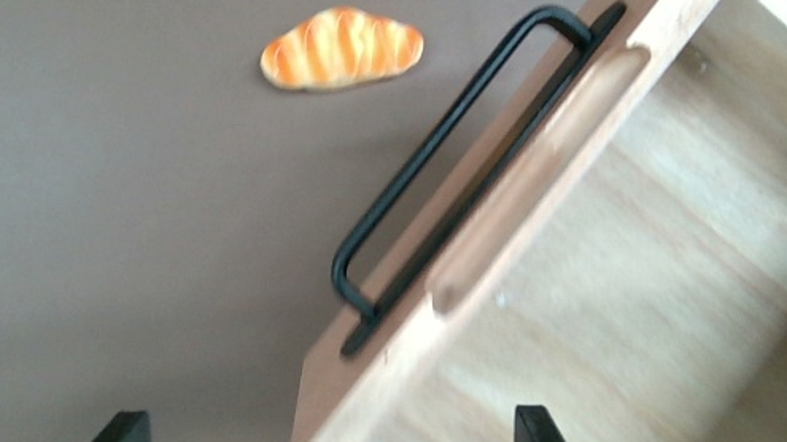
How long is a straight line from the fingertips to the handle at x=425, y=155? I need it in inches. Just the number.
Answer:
5.5
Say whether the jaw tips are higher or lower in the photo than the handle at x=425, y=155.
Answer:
lower
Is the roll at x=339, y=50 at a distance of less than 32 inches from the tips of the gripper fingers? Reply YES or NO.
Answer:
YES
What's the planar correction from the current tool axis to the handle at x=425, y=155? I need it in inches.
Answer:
1.4 to the right; 1.9 up
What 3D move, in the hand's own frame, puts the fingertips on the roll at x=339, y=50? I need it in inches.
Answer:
0.6 to the left; 4.3 up; 14.0 forward
